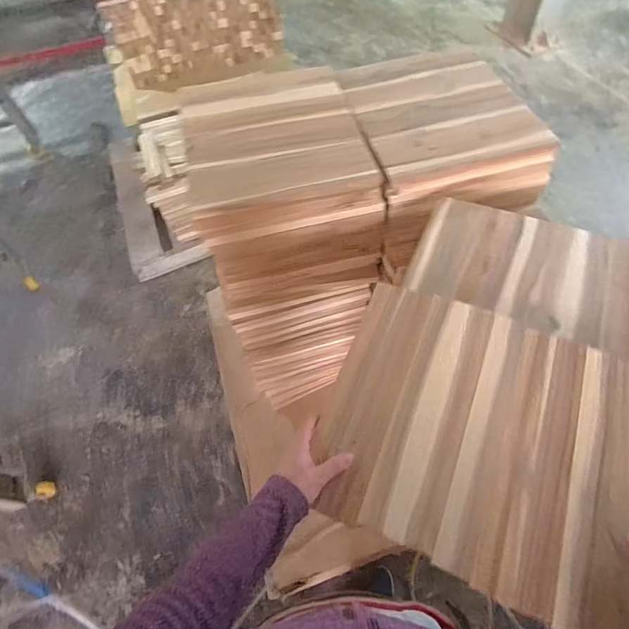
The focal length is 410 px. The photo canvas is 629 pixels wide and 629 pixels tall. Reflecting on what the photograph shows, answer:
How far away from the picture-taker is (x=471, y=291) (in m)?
0.668

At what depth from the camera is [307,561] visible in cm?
112.9

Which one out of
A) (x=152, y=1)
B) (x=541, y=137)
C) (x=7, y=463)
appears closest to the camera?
(x=541, y=137)

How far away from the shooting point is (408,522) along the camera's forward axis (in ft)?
1.601

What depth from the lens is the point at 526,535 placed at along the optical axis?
1.540 feet

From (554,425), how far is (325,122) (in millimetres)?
677

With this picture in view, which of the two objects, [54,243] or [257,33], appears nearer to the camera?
[54,243]

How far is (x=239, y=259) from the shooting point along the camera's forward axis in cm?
86.4

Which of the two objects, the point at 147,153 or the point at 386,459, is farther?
the point at 147,153

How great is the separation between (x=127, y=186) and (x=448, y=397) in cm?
181.3

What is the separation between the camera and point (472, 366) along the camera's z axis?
0.576 metres

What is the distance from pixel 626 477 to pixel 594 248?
38.7 centimetres

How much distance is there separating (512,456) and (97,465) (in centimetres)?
139.7

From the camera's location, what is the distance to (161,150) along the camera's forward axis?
1.869 meters

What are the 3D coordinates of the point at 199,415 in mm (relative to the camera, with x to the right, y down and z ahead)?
(-424, 369, 1507)

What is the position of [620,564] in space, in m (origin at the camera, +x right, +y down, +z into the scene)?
(0.336, 0.274, 0.447)

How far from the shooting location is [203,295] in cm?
182.0

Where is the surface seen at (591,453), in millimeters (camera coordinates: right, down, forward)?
(344, 172, 505)

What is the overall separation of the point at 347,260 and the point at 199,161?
375mm

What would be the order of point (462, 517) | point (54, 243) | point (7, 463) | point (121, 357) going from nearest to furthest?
point (462, 517)
point (7, 463)
point (121, 357)
point (54, 243)

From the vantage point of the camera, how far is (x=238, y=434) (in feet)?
4.378

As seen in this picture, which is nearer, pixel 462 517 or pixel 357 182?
pixel 462 517

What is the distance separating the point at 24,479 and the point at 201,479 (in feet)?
1.876
